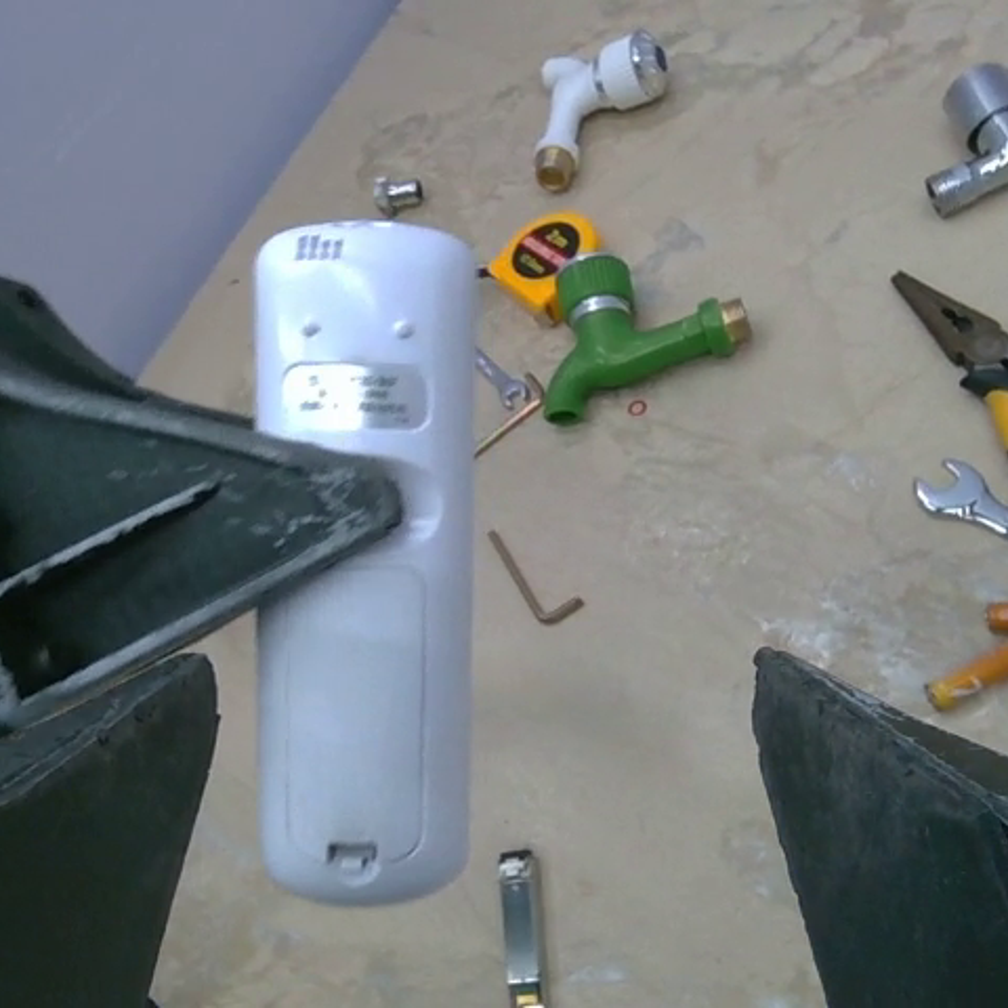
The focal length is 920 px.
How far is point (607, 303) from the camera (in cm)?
45.1
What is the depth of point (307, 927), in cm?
39.9
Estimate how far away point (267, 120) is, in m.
0.71
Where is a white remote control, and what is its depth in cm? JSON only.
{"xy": [366, 288], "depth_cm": 18.0}
